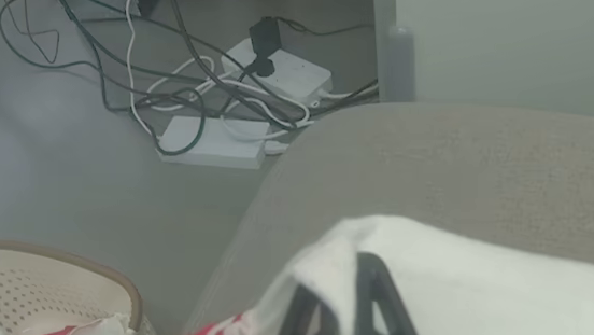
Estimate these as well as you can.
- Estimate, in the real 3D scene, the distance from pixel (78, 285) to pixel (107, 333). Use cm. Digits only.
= 7.7
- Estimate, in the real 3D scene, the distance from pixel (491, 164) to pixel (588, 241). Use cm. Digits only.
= 8.8
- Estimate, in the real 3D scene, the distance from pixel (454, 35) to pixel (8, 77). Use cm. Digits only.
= 106.4
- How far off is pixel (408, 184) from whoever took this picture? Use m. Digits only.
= 0.363
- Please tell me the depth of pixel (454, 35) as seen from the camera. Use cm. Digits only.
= 69.4
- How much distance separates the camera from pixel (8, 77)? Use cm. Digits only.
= 131.3
